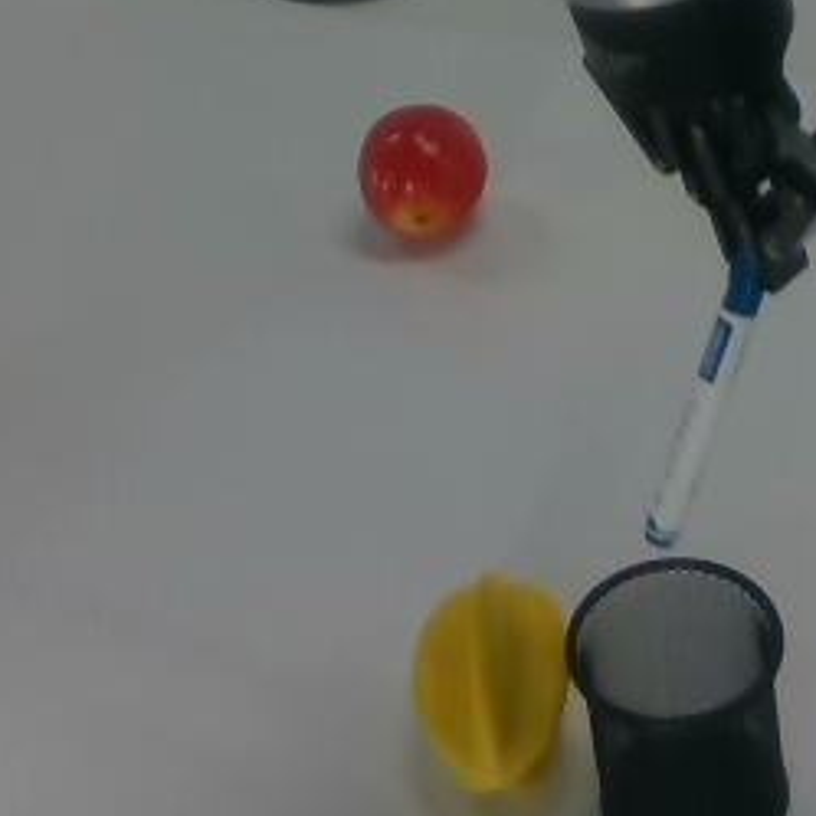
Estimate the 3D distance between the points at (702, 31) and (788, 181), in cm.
7.5
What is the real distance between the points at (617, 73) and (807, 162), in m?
0.073
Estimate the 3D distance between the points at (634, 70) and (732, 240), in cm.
13.7
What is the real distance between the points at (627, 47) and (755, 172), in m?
0.095
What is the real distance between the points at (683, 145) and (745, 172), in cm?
3.1
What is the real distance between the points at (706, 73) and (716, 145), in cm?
4.9
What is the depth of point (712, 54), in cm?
66.2
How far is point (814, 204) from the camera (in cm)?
68.5
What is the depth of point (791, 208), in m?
0.699
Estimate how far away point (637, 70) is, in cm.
67.0
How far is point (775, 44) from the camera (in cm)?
67.6
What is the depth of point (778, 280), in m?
0.772
